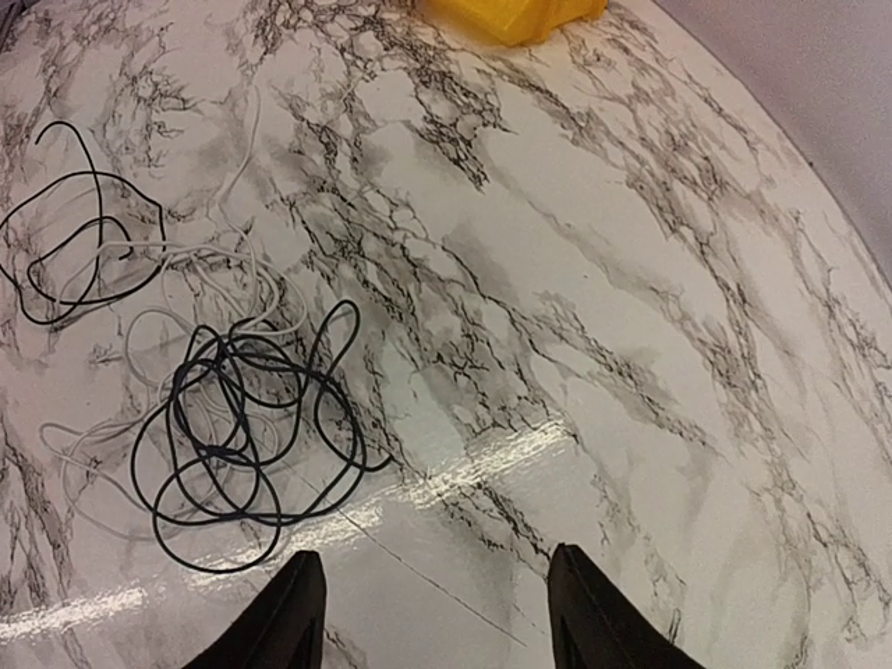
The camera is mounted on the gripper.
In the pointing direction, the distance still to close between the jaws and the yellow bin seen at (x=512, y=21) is 11.7 in.
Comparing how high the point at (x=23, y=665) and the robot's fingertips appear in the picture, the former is lower.
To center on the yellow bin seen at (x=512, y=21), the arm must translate right.
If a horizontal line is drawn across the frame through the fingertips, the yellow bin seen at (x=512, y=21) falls above it.
